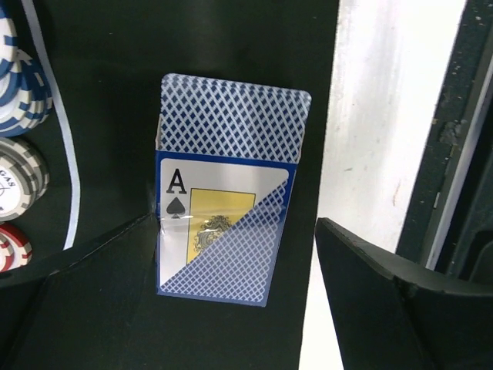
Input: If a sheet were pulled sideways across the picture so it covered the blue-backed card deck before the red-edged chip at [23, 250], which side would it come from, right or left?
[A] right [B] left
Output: A
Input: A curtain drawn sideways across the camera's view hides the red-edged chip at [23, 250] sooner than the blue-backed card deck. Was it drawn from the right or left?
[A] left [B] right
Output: A
